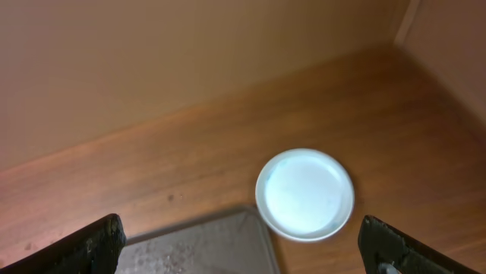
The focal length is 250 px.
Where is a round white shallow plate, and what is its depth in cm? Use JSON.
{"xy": [304, 191], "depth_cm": 50.4}
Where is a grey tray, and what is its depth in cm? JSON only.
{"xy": [218, 243], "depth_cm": 48.5}
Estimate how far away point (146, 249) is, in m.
0.506
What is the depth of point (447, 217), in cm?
43.8
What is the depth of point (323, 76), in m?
0.678
